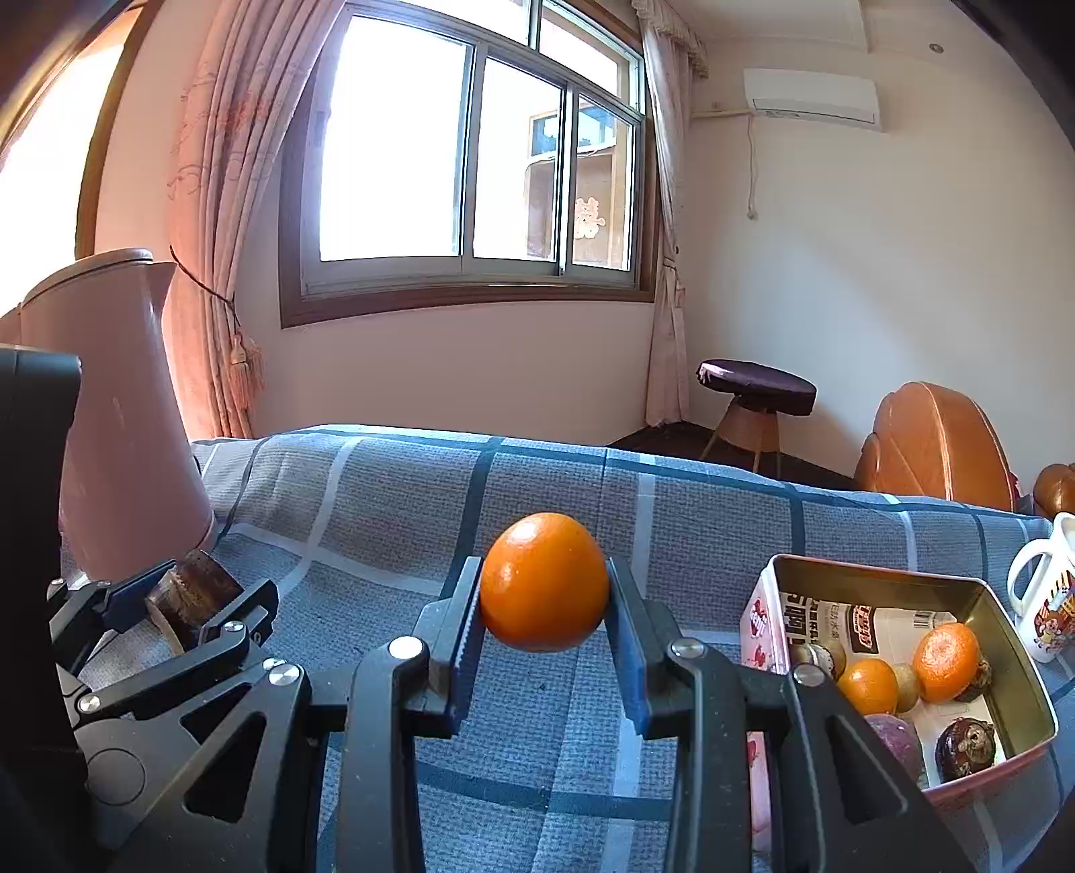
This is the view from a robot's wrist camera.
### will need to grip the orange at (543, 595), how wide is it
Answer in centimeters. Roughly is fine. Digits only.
3

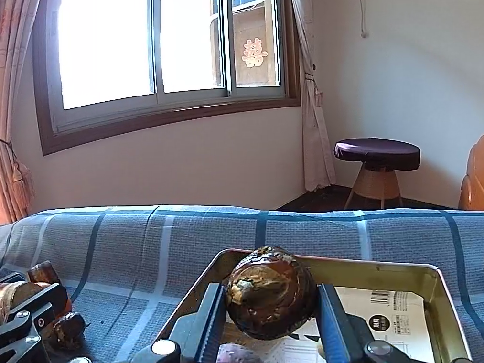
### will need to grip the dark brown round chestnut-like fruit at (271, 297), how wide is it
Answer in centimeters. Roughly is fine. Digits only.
4

